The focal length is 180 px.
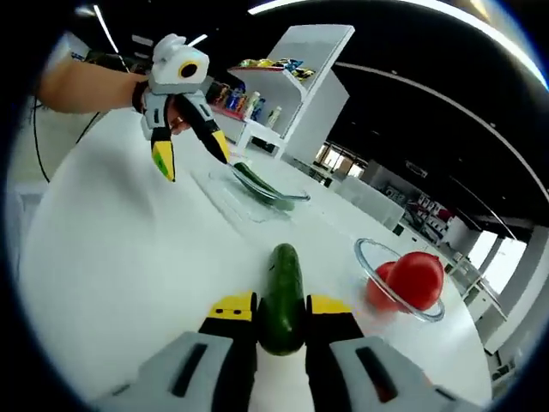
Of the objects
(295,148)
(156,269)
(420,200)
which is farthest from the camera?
(420,200)

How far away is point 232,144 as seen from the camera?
907 millimetres

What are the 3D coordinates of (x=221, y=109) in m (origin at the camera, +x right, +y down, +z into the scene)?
(-0.409, -0.625, 1.001)

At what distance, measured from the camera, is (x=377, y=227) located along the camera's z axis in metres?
0.78

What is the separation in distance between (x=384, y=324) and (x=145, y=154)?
0.52 m

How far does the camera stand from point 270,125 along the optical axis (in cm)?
114.4

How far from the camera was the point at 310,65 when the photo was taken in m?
1.03

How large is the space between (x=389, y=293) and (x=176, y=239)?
0.707 feet

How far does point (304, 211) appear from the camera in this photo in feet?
1.47

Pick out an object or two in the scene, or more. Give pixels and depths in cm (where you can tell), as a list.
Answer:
- glass bowl (364,253)
- dark green cucumber (283,296): 10.0 cm

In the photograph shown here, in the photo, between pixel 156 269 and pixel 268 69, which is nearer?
pixel 156 269

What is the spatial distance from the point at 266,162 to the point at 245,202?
57.5 centimetres

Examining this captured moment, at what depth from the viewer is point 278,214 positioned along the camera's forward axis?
355mm

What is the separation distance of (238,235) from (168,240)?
93mm

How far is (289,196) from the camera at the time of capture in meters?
0.28

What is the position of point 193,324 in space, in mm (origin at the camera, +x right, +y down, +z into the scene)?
(-65, 84, 96)

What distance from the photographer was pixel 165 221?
0.17m

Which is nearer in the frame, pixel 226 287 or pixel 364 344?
pixel 364 344
